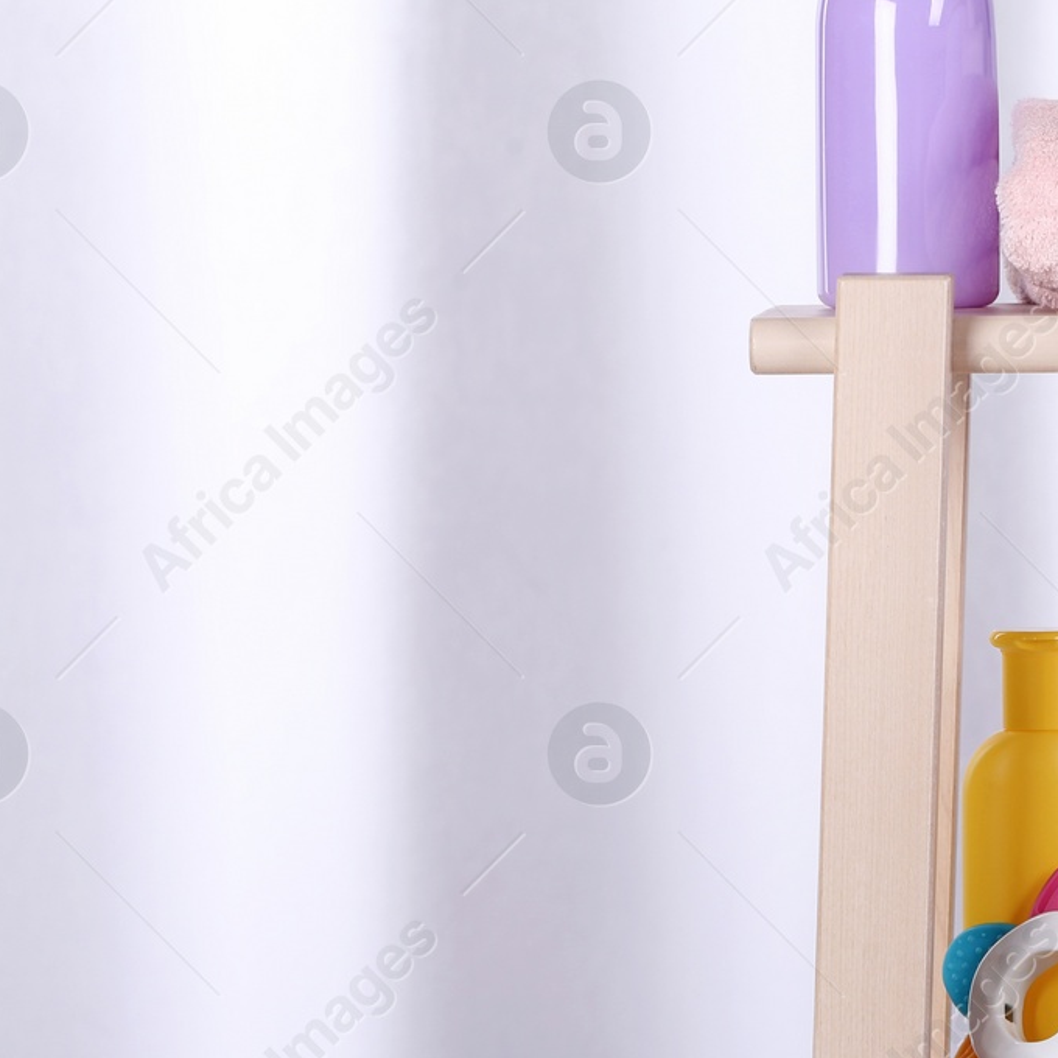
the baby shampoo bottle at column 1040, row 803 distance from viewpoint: 56.8 in.
